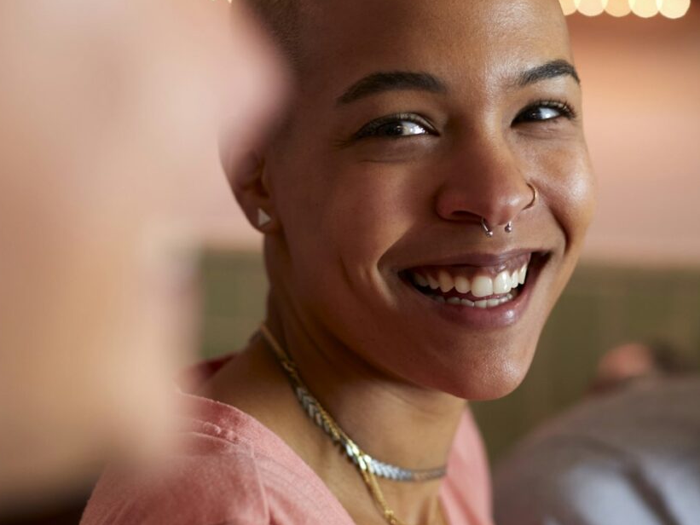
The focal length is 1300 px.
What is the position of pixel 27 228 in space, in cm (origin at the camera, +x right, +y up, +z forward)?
(-6, 1, 23)

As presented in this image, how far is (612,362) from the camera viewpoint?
2338 mm

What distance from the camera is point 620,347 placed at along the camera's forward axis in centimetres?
242

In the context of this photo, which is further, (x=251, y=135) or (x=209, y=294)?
(x=209, y=294)

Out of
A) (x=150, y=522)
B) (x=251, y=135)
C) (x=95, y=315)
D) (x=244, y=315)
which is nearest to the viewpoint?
(x=95, y=315)

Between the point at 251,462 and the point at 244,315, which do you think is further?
the point at 244,315

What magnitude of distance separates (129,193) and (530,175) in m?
0.61

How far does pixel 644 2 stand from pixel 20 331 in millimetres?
2629

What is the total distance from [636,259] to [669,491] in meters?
0.96

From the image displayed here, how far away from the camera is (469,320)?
827 mm

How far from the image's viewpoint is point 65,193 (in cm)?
23

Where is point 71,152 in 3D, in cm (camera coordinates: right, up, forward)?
(-5, 2, 24)

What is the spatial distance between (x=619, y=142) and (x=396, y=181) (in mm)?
2102

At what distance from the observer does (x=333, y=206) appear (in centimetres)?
84

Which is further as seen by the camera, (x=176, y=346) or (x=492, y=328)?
(x=492, y=328)

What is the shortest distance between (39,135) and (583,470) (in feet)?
4.58

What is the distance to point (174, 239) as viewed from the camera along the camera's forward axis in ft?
0.86

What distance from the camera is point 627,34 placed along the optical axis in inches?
109

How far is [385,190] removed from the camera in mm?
820

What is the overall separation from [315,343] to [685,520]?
30.9 inches

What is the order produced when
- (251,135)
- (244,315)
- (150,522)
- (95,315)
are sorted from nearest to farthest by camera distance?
1. (95,315)
2. (150,522)
3. (251,135)
4. (244,315)

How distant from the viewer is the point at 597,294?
7.96 ft

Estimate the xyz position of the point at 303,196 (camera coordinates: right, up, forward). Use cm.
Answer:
(-3, 4, 86)
